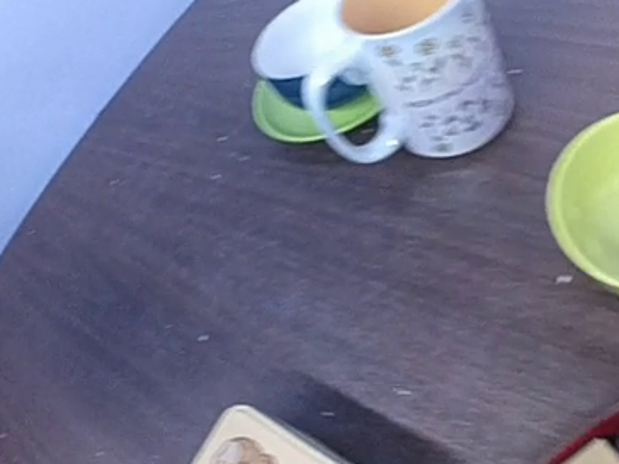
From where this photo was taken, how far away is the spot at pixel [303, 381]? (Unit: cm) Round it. Roughly 36 centimetres
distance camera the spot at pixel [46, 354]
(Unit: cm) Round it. Roughly 49 centimetres
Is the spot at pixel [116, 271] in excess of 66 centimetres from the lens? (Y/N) N
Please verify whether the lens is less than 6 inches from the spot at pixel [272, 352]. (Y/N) N
